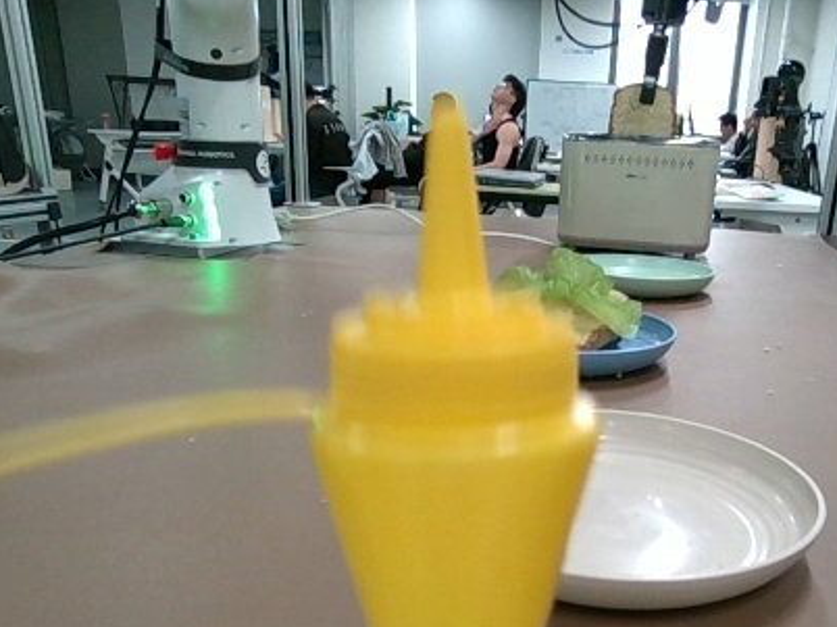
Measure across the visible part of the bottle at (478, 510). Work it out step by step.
Actual size ≈ 3.5 cm
Opposite edges: (343, 543), (582, 486)
Apparent size = sqrt((582 - 343)^2 + (543 - 486)^2) = 246 px
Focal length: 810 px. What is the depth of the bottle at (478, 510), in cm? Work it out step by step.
Distance = focal length * actual size / apparent size = 810 * 3.5 / 246 = 11.5 cm
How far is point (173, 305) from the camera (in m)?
0.799
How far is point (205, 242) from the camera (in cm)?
110.9
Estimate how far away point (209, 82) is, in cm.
105.7
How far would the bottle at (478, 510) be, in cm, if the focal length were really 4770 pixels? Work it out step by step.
Distance = focal length * actual size / apparent size = 4770 * 3.5 / 246 = 67.9 cm
